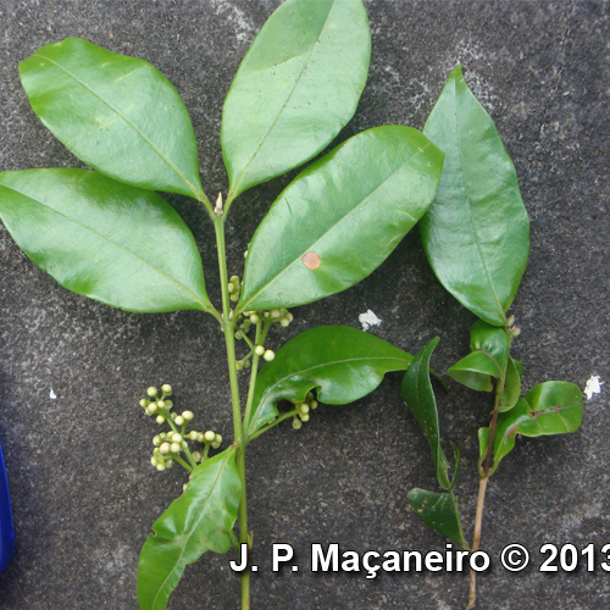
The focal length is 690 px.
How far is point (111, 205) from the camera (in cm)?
18.0
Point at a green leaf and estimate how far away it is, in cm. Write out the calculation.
Location: (473, 208)
Endpoints: (456, 68), (491, 322)
Size in pixels = sqrt((491 - 456)**2 + (322 - 68)**2) = 256 px
True size ~ 7.0 cm
Depth = focal length * true size / size in pixels = 690 * 7.0 / 256 = 18.9 cm
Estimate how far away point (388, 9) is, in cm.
19.7
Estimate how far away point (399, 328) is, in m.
0.200
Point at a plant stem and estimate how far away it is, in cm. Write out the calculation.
Location: (234, 394)
Endpoints: (220, 215), (245, 606)
Size in pixels = sqrt((245 - 220)**2 + (606 - 215)**2) = 392 px
True size ~ 10.4 cm
Depth = focal length * true size / size in pixels = 690 * 10.4 / 392 = 18.3 cm
